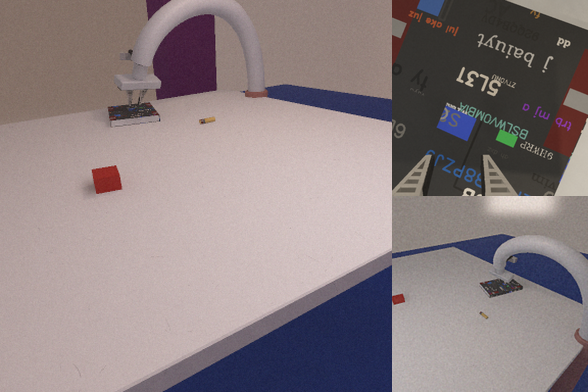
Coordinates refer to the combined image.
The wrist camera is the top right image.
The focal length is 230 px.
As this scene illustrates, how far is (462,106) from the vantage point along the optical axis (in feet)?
0.500

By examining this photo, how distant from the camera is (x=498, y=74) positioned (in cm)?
15.2

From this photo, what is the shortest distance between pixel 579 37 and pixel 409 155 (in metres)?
0.138

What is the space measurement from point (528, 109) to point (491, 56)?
0.140 feet

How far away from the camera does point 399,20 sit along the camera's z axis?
0.508ft

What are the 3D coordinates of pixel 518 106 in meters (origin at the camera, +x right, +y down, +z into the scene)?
(0.018, 0.006, 0.151)

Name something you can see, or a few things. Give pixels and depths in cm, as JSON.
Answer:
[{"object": "book", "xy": [467, 99], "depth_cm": 15.2}]

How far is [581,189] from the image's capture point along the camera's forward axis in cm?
16.9

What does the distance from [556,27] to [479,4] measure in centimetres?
5.3

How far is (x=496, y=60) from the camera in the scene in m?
0.152

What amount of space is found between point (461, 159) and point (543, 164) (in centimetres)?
5.3

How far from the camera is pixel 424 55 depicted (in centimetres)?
15.4

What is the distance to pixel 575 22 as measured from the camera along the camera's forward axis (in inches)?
6.76

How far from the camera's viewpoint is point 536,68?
151mm

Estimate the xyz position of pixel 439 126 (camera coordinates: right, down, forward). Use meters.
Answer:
(-0.035, 0.020, 0.153)
